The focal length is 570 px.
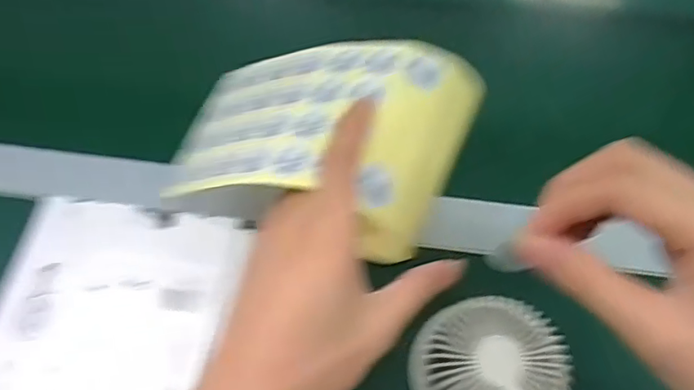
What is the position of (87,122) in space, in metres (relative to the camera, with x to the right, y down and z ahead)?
(-0.404, -0.113, 0.888)

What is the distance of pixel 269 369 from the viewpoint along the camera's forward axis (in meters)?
0.236

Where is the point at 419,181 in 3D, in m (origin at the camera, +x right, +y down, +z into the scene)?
(0.041, -0.008, 0.323)

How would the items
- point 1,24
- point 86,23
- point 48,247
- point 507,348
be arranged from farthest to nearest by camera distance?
point 86,23, point 1,24, point 48,247, point 507,348

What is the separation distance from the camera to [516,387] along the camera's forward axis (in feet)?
1.034

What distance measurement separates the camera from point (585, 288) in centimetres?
23.4

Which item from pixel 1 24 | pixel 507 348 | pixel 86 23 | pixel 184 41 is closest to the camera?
pixel 507 348

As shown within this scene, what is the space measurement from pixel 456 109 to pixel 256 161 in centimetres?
12.2

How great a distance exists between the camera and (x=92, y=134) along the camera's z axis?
894 millimetres

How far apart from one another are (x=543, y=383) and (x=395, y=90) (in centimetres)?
18.5

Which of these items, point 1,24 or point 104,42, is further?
point 104,42

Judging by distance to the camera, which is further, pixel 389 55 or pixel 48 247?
pixel 48 247

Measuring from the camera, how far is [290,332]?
0.806ft

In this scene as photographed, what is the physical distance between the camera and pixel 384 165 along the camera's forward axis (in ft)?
1.005

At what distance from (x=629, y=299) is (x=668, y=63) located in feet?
2.062

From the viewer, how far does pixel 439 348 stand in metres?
0.342

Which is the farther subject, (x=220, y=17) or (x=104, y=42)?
(x=220, y=17)

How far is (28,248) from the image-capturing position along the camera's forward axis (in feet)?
1.223

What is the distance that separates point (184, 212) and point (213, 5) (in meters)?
0.705

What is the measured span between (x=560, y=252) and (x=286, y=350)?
123 millimetres

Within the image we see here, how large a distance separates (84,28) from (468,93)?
736 millimetres

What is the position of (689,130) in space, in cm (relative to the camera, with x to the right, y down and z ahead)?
(43.4, -8.2, 72.3)

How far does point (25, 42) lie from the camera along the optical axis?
2.678 feet
